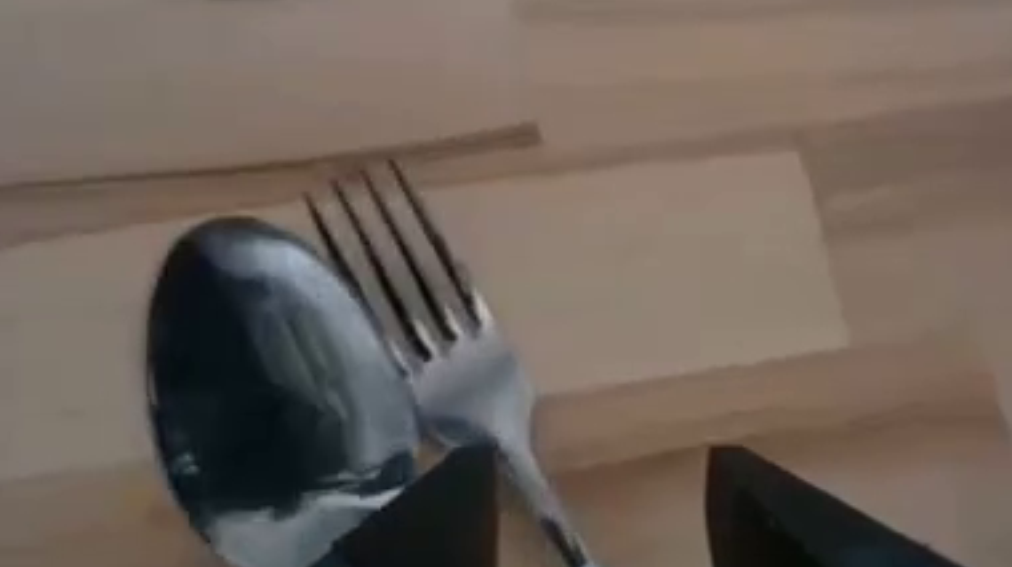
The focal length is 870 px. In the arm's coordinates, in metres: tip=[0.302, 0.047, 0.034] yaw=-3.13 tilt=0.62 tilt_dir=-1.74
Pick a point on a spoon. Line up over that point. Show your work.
Spoon: pixel (270, 405)
Going straight down, the gripper lands at: (563, 512)
Offset right in the image ~ -0.048 m
Offset up in the image ~ 0.015 m
Image right, in the arm's axes = (cos(yaw), sin(yaw)) = (cos(-3.13), sin(-3.13)) = (-1.000, -0.012)
Image up, in the arm's axes = (-sin(yaw), cos(yaw)) = (0.012, -1.000)
Move = offset right * image right + offset up * image up = -0.048 * (-1.000, -0.012) + 0.015 * (0.012, -1.000) = (0.048, -0.014) m
New position = tip + move = (0.302, 0.047) + (0.048, -0.014) = (0.350, 0.033) m
Distance to move = sqrt(0.048**2 + (-0.014)**2) = 0.050 m
Lined up already (within 0.02 m)? 0.050 >= 0.02, so no
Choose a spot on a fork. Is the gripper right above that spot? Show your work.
Fork: pixel (475, 395)
Going straight down, the gripper lands at: (563, 512)
Offset right in the image ~ -0.016 m
Offset up in the image ~ 0.020 m
Image right, in the arm's axes = (cos(yaw), sin(yaw)) = (cos(-3.13), sin(-3.13)) = (-1.000, -0.012)
Image up, in the arm's axes = (-sin(yaw), cos(yaw)) = (0.012, -1.000)
Move = offset right * image right + offset up * image up = -0.016 * (-1.000, -0.012) + 0.020 * (0.012, -1.000) = (0.016, -0.020) m
New position = tip + move = (0.302, 0.047) + (0.016, -0.020) = (0.318, 0.027) m
Distance to move = sqrt(0.016**2 + (-0.020)**2) = 0.026 m
Lined up (within 0.02 m)? 0.026 >= 0.02, so no
